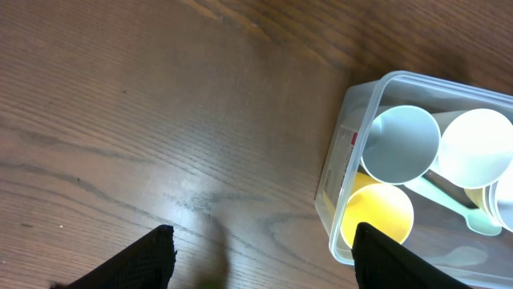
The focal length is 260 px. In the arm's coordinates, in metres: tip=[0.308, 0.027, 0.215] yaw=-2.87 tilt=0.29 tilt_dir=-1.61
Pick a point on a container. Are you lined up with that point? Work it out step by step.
Container: at (473, 256)
Going straight down, the gripper lands at: (241, 138)
Offset right in the image ≈ 0.343 m
Offset up in the image ≈ -0.178 m
Image right, in the arm's axes = (cos(yaw), sin(yaw)) = (cos(-2.87), sin(-2.87)) = (-0.963, -0.268)
Image up, in the arm's axes = (-sin(yaw), cos(yaw)) = (0.268, -0.963)
Move = offset right × image right + offset up × image up = 0.343 × (-0.963, -0.268) + (-0.178) × (0.268, -0.963) = (-0.378, 0.079) m
New position = tip + move = (0.308, 0.027) + (-0.378, 0.079) = (-0.070, 0.106) m
Distance to move = √((-0.378)² + 0.079²) = 0.386 m
Lined up (within 0.02 m)? 0.386 ≥ 0.02, so no
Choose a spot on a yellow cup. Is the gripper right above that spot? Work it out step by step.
Yellow cup: at (380, 207)
Going straight down, the gripper lands at: (241, 138)
Offset right in the image ≈ 0.150 m
Offset up in the image ≈ -0.067 m
Image right, in the arm's axes = (cos(yaw), sin(yaw)) = (cos(-2.87), sin(-2.87)) = (-0.963, -0.268)
Image up, in the arm's axes = (-sin(yaw), cos(yaw)) = (0.268, -0.963)
Move = offset right × image right + offset up × image up = 0.150 × (-0.963, -0.268) + (-0.067) × (0.268, -0.963) = (-0.162, 0.024) m
New position = tip + move = (0.308, 0.027) + (-0.162, 0.024) = (0.146, 0.051) m
Distance to move = √((-0.162)² + 0.024²) = 0.164 m
Lined up (within 0.02 m)? 0.164 ≥ 0.02, so no
